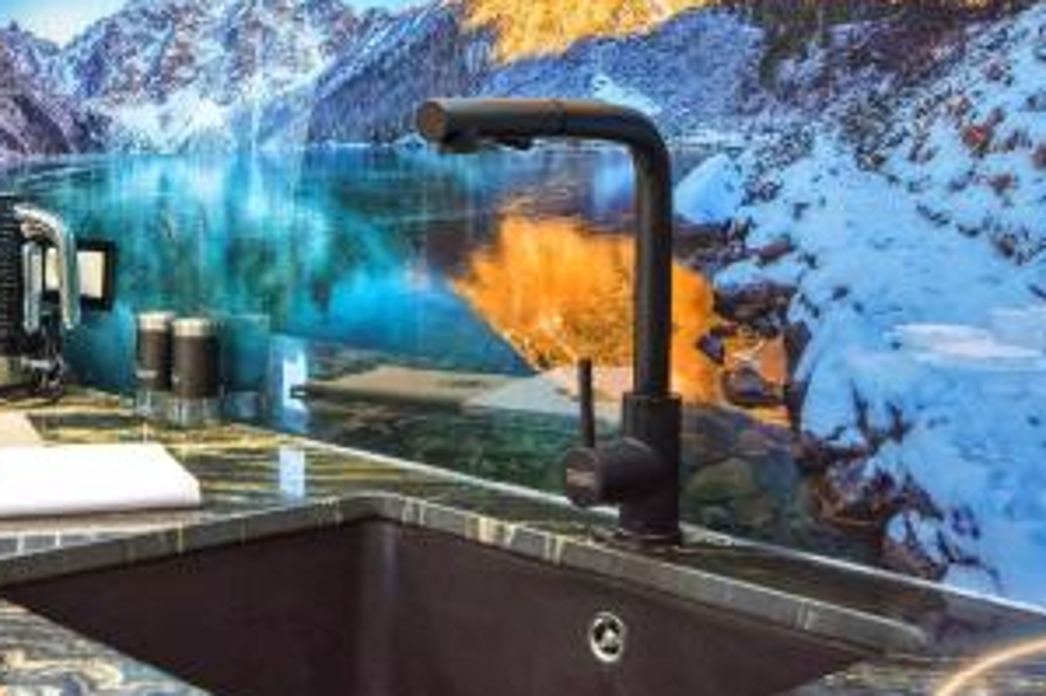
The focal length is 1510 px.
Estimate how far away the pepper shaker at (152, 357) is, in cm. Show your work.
Edge pixels: (156, 310), (151, 416)
Real size ~ 12.8 cm
Size in the image = sqrt((156 - 151)**2 + (416 - 310)**2) = 106 px
Distance from the camera = focal length * real size / size in the image = 1510 * 12.8 / 106 = 182.3 cm
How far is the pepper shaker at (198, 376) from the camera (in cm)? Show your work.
Edge pixels: (195, 316), (195, 423)
Real size ~ 12.6 cm
Size in the image = 423 - 316 = 107 px
Distance from the camera = focal length * real size / size in the image = 1510 * 12.6 / 107 = 177.8 cm
